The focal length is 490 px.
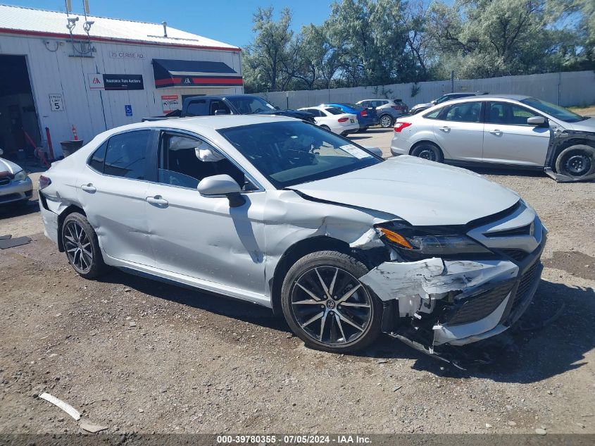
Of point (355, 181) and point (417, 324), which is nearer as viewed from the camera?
point (417, 324)

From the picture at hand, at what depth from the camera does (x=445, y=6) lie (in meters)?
39.9

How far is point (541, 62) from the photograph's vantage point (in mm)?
36906

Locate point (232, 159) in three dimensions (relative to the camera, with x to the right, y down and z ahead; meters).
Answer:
(-0.52, -0.51, 3.88)

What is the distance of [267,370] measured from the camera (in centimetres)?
337

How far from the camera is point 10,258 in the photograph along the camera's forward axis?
6.22 metres

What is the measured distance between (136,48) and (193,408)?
2101cm

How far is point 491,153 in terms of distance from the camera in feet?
29.8

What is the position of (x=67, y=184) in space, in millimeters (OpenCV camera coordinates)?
(-2437, -404, 5152)

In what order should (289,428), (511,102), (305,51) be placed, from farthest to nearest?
1. (305,51)
2. (511,102)
3. (289,428)

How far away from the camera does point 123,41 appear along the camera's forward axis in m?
20.5

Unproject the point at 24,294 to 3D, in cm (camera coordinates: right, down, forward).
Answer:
(-279, 74, 498)

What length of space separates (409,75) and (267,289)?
40743 mm

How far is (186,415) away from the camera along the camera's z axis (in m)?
2.94

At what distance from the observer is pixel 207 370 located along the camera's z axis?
3410mm

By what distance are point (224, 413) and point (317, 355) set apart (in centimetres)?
84

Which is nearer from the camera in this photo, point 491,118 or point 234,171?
point 234,171

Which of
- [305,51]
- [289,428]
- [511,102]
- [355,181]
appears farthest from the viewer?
[305,51]

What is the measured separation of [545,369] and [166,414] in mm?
2402

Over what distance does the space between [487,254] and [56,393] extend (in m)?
2.97

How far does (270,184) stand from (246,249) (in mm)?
527

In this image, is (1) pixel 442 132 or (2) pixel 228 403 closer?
(2) pixel 228 403

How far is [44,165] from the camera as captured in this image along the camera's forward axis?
56.6 ft
